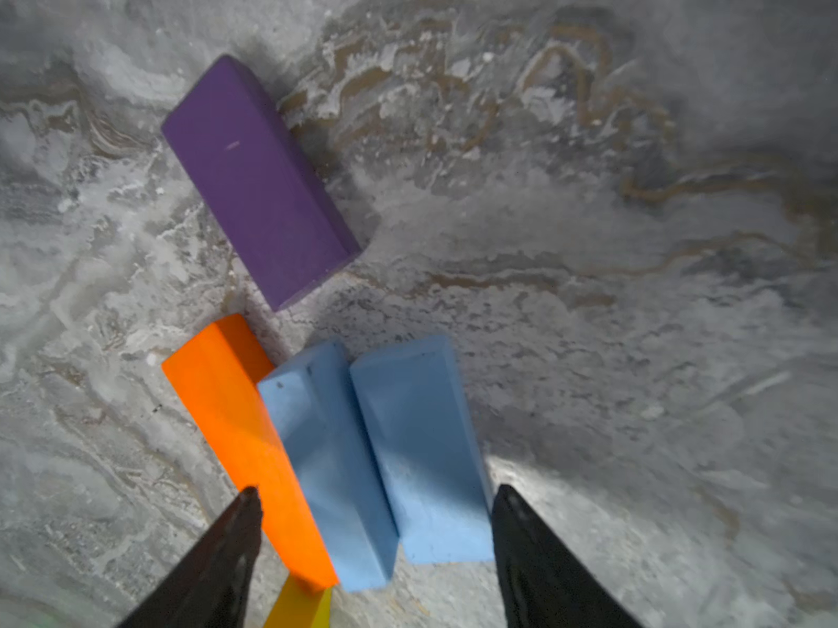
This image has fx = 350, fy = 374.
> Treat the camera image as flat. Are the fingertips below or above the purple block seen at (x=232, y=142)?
below
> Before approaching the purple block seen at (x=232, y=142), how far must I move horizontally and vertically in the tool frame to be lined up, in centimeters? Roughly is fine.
left 4 centimeters, up 8 centimeters
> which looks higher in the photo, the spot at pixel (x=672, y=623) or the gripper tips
the gripper tips
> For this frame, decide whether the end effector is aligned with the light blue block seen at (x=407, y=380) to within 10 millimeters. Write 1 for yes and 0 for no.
0
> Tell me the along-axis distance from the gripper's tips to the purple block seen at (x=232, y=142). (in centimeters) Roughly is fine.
4 centimeters
